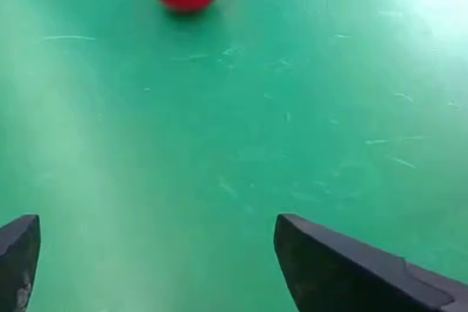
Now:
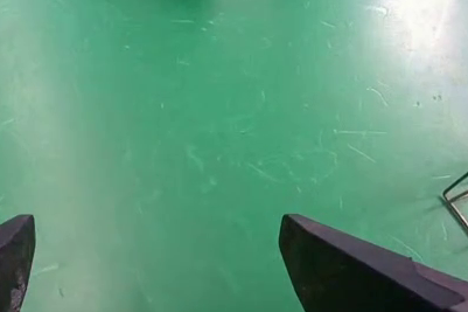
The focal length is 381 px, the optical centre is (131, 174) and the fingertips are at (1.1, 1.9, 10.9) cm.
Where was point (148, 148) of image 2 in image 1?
[180, 183]
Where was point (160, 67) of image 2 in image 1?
[181, 103]
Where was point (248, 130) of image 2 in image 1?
[277, 153]
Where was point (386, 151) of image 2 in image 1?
[428, 155]
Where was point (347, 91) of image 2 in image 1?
[373, 100]
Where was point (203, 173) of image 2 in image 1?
[238, 201]
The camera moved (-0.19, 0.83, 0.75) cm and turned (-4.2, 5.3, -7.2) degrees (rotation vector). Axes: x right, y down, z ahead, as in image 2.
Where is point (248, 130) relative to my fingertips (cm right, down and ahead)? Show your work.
In image 1: (277, 153)
Lens distortion: small
With the camera's turn undone = (277, 153) rotated by (4.2, -5.3, 7.2) degrees = (242, 142)
Parallax in y = 142 - 130 = 12 px
Pixels from centre = 142 - 174 = -32 px
Depth = (focal length × move down - pixels from centre × move ahead) / parallax = (381 × 0.83 - (-32) × 0.75) / 12 = (316.23 - (-24)) / 12 = 340.23 / 12 = 28.4 cm
Right of the camera = (x - centre x) × depth / focal length = (248 - 131) × 28.4 / 381 = 8.7 cm
Down from the camera = (y - centre y) × depth / focal length = (130 - 174) × 28.4 / 381 = -3.3 cm
Offset = (right, down, depth) - fingertips = (8.7, -3.3, 28.4) - (1.1, 1.9, 10.9) = (7.6, -5.2, 17.5) cm
Between the fingers? no
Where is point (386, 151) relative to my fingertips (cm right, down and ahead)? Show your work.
In image 1: (428, 155)
Lens distortion: small, but there's too little parallax to triangulate reliably
Estimated depth ≈ 26.5 cm
Right of the camera ≈ 18.0 cm
Down from the camera ≈ -1.6 cm
Offset = (right, down, depth) - fingertips = (18.0, -1.6, 26.5) - (1.1, 1.9, 10.9) = (16.9, -3.5, 15.6) cm
Between the fingers? no
